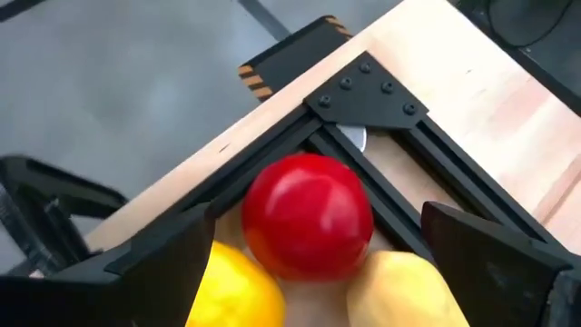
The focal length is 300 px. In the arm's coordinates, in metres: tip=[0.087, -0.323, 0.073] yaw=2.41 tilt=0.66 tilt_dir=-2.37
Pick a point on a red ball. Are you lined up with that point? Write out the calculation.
Red ball: pixel (308, 216)
Going straight down, the gripper lands at: (314, 223)
Error right in the picture ≈ -0.003 m
Error up in the picture ≈ 0.003 m
Picture right, in the arm's axes = (cos(yaw), sin(yaw)) = (cos(2.41), sin(2.41)) = (-0.744, 0.668)
Picture up, in the arm's axes = (-sin(yaw), cos(yaw)) = (-0.668, -0.744)
Move = error right × picture right + error up × picture up = -0.003 × (-0.744, 0.668) + 0.003 × (-0.668, -0.744) = (0.000, -0.004) m
Goal = tip + move = (0.087, -0.323) + (0.000, -0.004) = (0.087, -0.327) m
Distance to move = √(0.000² + (-0.004)²) = 0.004 m
Lined up (within 0.02 m)? 0.004 < 0.02, so yes
